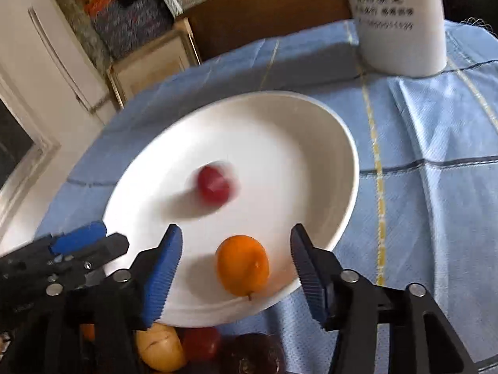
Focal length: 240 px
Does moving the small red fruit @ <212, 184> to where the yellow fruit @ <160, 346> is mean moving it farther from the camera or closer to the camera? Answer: Closer
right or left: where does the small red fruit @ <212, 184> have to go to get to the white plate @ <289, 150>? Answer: Right
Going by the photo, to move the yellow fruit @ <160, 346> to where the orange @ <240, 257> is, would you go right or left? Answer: Right
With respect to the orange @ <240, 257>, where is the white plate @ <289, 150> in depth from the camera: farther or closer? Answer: Farther
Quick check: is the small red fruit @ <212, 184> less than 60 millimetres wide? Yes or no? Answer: Yes
